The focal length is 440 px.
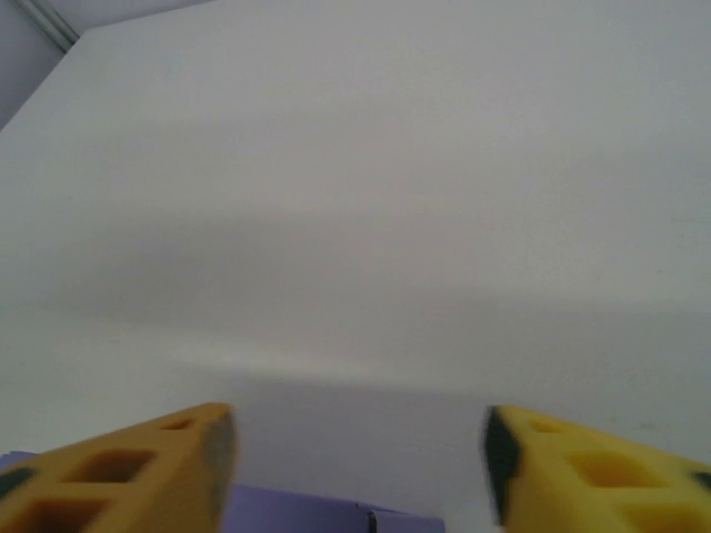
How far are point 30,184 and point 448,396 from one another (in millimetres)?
524

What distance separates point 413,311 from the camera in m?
0.256

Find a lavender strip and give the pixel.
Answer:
(300, 511)

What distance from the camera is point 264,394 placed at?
25.9 cm

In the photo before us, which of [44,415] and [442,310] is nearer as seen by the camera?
[442,310]

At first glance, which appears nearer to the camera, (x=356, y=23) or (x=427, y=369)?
(x=427, y=369)

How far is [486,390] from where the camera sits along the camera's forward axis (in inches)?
8.68

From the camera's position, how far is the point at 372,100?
37.0 cm

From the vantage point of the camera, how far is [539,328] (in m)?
0.227

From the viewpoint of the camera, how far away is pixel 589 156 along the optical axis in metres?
0.272

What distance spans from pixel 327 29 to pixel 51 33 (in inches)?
19.16

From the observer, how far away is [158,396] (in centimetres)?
28.4

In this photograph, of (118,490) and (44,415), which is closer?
(118,490)

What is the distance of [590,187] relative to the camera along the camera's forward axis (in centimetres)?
26.0

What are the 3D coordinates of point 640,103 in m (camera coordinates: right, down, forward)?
(0.184, -0.106, 0.280)

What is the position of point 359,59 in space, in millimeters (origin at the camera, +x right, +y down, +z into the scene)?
(1, -195, 407)

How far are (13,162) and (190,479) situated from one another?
632 mm

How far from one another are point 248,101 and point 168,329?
244 millimetres
